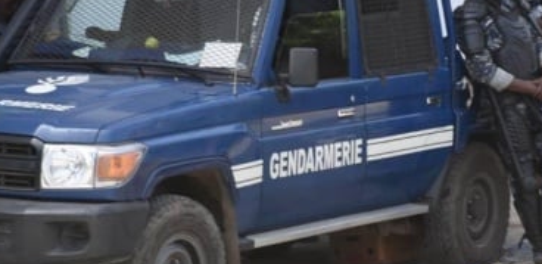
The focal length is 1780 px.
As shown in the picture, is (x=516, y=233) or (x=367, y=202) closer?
(x=367, y=202)

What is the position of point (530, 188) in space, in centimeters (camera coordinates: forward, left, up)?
(998, -146, -31)

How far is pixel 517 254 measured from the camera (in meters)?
10.6

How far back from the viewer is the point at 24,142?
7453 mm

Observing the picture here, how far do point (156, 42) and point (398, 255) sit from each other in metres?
2.31

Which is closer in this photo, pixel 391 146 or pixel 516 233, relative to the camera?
pixel 391 146

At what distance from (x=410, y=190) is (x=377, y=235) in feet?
1.76

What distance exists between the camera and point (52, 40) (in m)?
8.77

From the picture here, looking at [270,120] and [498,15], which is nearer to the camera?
[270,120]

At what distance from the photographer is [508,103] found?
32.3ft

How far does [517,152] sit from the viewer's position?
9.95 meters

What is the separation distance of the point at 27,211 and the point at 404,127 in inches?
102

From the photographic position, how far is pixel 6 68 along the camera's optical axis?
8812mm

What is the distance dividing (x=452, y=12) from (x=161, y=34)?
211 cm

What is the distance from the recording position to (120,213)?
741 centimetres

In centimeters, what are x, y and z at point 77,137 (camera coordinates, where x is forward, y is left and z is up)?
(741, 80, -2)

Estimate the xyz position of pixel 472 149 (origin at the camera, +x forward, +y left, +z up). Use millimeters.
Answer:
(9931, -1122, -99)

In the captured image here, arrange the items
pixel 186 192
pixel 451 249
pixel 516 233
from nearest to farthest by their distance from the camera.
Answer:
1. pixel 186 192
2. pixel 451 249
3. pixel 516 233

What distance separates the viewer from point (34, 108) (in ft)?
25.2

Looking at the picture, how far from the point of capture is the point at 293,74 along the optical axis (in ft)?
27.1

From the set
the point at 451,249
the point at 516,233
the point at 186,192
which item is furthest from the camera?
the point at 516,233

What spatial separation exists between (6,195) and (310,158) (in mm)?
1705

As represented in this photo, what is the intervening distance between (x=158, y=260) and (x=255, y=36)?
50.8 inches
